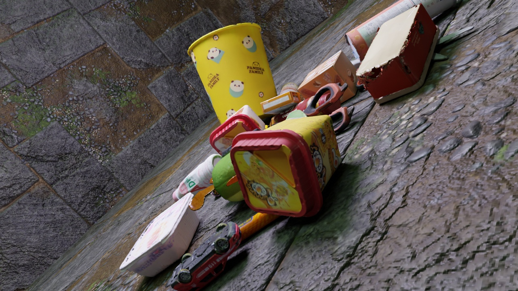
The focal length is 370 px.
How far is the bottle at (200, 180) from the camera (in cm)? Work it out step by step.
Edges: (173, 199), (221, 157)
True span ≈ 16.5 cm
Apparent span = √((221 - 173)² + (199 - 157)²) = 64 px
Distance from the camera = focal length × true span / apparent span = 370 × 16.5 / 64 = 95.4 cm
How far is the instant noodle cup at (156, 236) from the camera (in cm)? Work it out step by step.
Edges: (193, 194), (135, 272)
True span ≈ 19.1 cm
Apparent span = √((193 - 135)² + (272 - 194)²) = 97 px
Distance from the camera = focal length × true span / apparent span = 370 × 19.1 / 97 = 72.9 cm
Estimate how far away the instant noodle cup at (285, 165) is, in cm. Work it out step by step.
Edges: (230, 158), (341, 158)
True span ≈ 14.7 cm
Apparent span = 341 - 230 = 111 px
Distance from the camera = focal length × true span / apparent span = 370 × 14.7 / 111 = 49.0 cm
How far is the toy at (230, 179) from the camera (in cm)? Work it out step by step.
Edges: (248, 106), (190, 208)
True span ≈ 20.8 cm
Apparent span = √((248 - 190)² + (208 - 106)²) = 117 px
Distance from the camera = focal length × true span / apparent span = 370 × 20.8 / 117 = 65.8 cm
